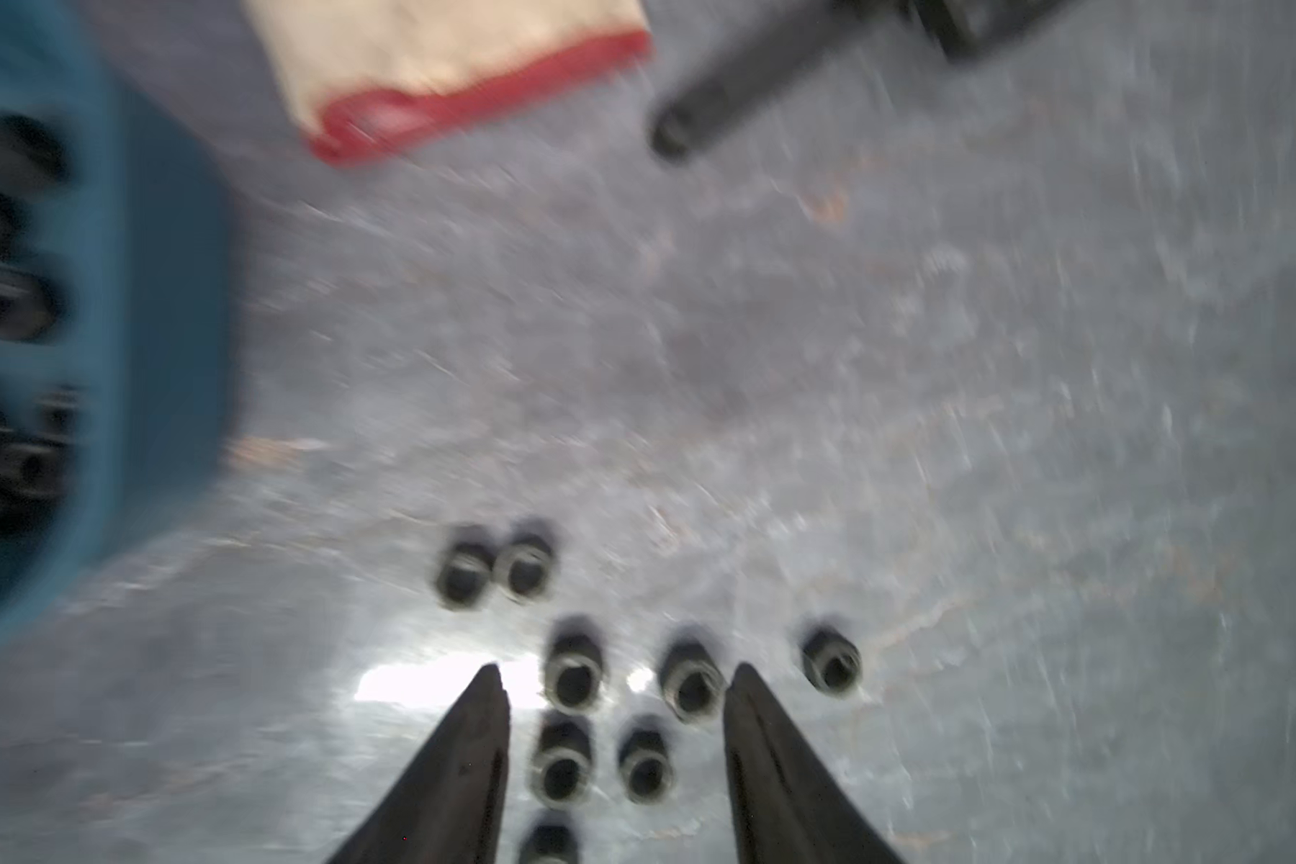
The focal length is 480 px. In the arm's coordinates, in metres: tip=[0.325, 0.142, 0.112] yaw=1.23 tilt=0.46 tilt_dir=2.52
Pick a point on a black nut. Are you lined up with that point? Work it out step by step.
Black nut: pixel (831, 658)
Where the gripper would land: (579, 554)
Error right in the picture: about 0.107 m
Error up in the picture: about -0.044 m
Picture right, in the arm's axes = (cos(yaw), sin(yaw)) = (cos(1.23), sin(1.23)) = (0.334, 0.942)
Picture up, in the arm's axes = (-sin(yaw), cos(yaw)) = (-0.942, 0.334)
Move = error right * picture right + error up * picture up = 0.107 * (0.334, 0.942) + (-0.044) * (-0.942, 0.334) = (0.077, 0.086) m
Target = tip + move = (0.325, 0.142) + (0.077, 0.086) = (0.402, 0.228) m
Length of the move = sqrt(0.077^2 + 0.086^2) = 0.115 m
Lined up (within 0.02 m)? 0.115 >= 0.02, so no
